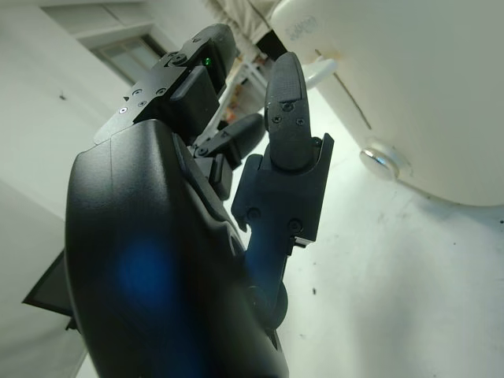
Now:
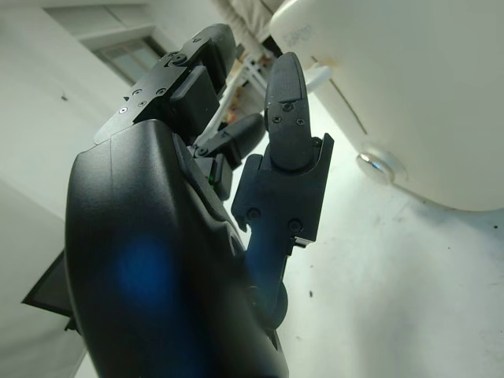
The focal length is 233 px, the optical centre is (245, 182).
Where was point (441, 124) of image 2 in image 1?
[447, 117]
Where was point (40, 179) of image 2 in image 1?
[39, 179]
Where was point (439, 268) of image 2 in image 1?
[444, 264]
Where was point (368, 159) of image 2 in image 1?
[372, 154]
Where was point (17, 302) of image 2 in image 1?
[18, 302]
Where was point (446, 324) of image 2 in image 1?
[453, 320]
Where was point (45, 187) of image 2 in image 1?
[44, 187]
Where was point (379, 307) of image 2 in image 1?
[383, 304]
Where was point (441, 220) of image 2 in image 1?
[446, 216]
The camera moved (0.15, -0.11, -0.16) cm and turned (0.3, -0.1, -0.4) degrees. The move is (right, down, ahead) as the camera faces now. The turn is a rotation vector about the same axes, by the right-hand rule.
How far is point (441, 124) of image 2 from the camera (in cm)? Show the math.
Same point in image 1: (447, 117)
Lens distortion: small
Corrected for the turn = (447, 117) rotated by (-0.3, 0.1, 0.4) degrees = (448, 120)
Parallax in x = 448 - 441 = 7 px, too small to triangulate
Depth by eye ~ 8.6 cm
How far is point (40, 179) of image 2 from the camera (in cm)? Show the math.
Same point in image 1: (39, 179)
Lens distortion: small
Corrected for the turn = (39, 179) rotated by (-0.3, 0.1, 0.4) degrees = (40, 179)
Parallax in x = 40 - 40 = 0 px, too small to triangulate
Depth by eye ~ 132.8 cm
